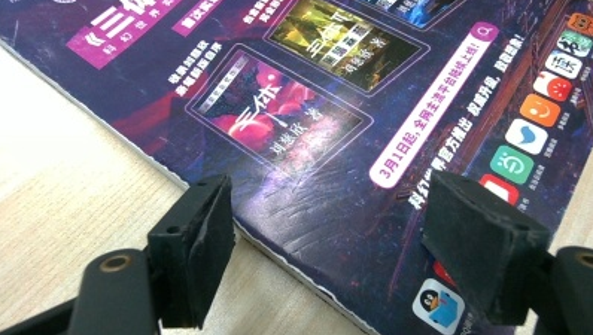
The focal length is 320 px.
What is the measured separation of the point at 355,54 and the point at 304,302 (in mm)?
103

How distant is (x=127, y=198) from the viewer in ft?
0.400

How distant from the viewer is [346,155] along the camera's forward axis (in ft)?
0.392

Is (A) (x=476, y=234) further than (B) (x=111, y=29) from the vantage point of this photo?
No

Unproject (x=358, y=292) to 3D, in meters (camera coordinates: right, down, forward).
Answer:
(0.019, 0.038, 0.097)

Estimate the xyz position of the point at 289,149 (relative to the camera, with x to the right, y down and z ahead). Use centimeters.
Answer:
(-0.2, -0.7, 12.1)

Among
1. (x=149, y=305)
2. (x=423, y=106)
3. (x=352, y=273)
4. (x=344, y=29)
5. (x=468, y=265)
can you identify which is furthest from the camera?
(x=344, y=29)

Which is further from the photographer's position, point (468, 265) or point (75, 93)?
point (75, 93)

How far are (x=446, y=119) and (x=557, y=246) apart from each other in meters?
0.059

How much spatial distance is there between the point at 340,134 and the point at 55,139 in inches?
4.59

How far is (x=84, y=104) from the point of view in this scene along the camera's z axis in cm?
13.2

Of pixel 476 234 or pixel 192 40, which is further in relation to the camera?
pixel 192 40

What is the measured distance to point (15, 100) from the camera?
0.145 metres

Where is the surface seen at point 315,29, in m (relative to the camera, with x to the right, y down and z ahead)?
(0.009, -0.064, 0.149)

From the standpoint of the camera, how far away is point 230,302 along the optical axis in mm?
104

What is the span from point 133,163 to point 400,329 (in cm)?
11.2

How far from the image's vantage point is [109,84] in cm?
13.6

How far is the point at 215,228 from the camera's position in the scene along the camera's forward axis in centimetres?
7.8

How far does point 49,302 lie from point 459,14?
0.661 ft

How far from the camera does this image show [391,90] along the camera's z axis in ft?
0.435

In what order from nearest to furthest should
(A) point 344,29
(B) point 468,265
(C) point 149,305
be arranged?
1. (C) point 149,305
2. (B) point 468,265
3. (A) point 344,29

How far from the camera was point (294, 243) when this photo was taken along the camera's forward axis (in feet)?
0.343

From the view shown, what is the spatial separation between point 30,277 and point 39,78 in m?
0.093
